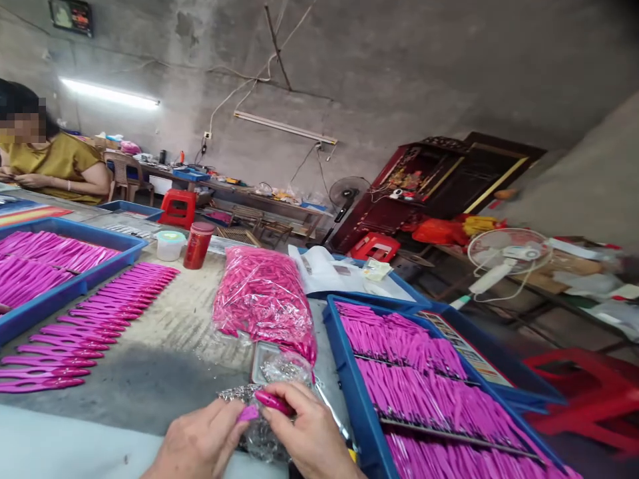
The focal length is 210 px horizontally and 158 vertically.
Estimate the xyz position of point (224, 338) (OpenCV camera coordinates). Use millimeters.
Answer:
(-187, 272, 384)

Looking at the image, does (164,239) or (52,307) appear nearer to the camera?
(52,307)

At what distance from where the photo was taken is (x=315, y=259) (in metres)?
0.78

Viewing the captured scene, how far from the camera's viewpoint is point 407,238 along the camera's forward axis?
3.73 metres

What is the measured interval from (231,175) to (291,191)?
892mm

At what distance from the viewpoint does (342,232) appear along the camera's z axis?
321.8cm

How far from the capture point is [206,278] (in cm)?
54.1

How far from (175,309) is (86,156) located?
1100 millimetres

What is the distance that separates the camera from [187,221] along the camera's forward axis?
6.804 feet

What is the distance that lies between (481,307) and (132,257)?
354.6 cm

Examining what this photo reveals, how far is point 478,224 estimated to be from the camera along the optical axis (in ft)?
9.47

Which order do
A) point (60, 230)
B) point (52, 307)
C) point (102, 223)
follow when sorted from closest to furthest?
point (52, 307), point (60, 230), point (102, 223)

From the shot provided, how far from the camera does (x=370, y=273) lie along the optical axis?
3.164 ft

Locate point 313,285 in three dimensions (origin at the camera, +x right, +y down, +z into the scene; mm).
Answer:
(-19, 177, 630)

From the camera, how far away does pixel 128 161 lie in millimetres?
1545

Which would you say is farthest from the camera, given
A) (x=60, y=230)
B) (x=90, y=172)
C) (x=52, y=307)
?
(x=90, y=172)

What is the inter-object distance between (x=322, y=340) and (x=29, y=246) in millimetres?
731

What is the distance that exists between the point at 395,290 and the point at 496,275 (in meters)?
1.36

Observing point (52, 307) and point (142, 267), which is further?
point (142, 267)

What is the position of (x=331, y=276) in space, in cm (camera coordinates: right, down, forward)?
(3.6, 15.9, 72.1)

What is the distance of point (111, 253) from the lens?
0.37 meters

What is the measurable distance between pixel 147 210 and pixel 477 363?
1.77 metres
